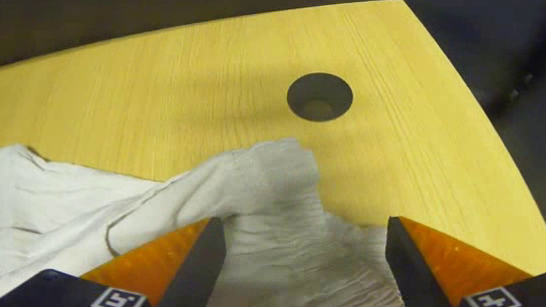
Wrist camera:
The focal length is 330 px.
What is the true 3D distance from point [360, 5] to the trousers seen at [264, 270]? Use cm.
35.0
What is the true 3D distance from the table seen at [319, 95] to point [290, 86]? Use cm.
2.9
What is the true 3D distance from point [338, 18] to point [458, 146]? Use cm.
21.8
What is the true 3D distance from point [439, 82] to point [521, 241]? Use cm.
19.0
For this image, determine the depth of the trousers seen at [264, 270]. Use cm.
18.6
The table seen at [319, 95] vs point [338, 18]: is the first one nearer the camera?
yes
